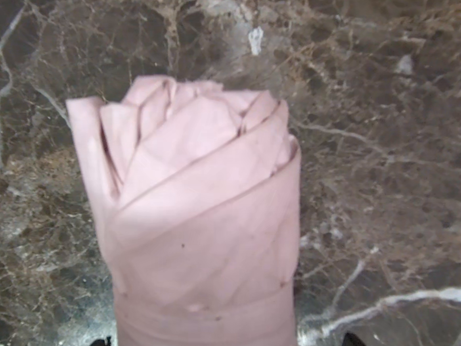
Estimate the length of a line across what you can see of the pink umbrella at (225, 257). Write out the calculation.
Real size ≈ 5.9 cm
Endpoints: (106, 261), (297, 256)
Size in pixels = √((297 - 106)² + (261 - 256)²) = 191 px
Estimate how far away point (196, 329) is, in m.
0.07
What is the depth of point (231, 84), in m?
0.12
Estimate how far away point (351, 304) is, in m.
0.13
